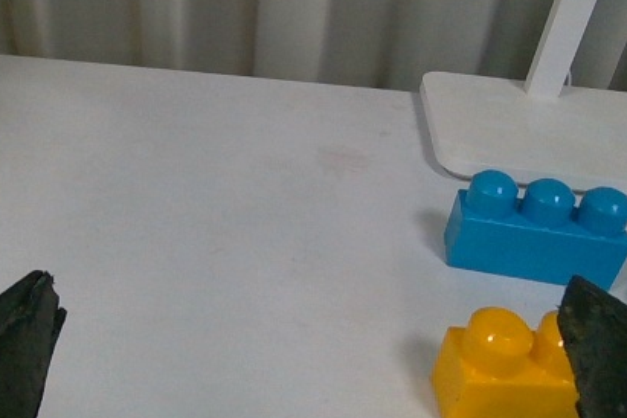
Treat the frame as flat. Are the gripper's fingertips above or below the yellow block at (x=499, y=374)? The gripper's fingertips appear above the yellow block at (x=499, y=374) in the frame.
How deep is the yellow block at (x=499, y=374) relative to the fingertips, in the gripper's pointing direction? About 0.108 m, forward only.
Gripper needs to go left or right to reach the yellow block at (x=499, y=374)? Hmm, right.
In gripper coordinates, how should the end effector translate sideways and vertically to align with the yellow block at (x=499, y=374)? You'd move 0.101 m to the right and 0.139 m down.
